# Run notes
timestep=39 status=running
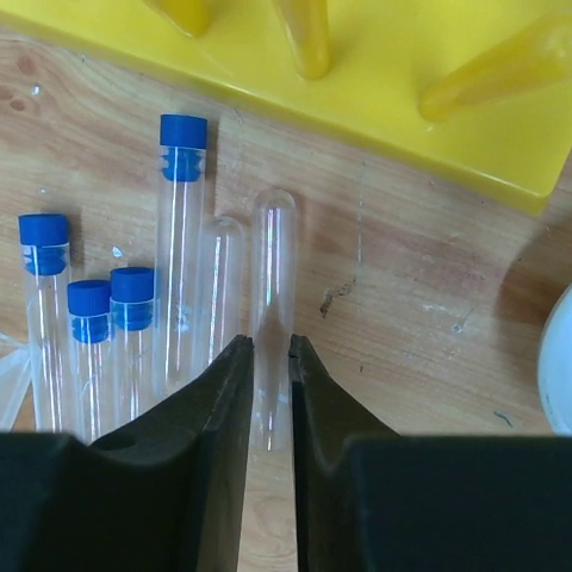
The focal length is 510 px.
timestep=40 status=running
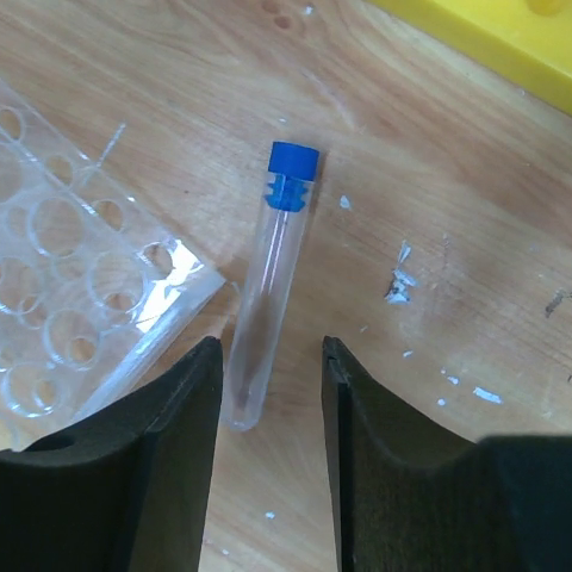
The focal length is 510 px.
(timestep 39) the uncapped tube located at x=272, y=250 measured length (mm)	82
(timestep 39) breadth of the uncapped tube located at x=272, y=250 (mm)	13
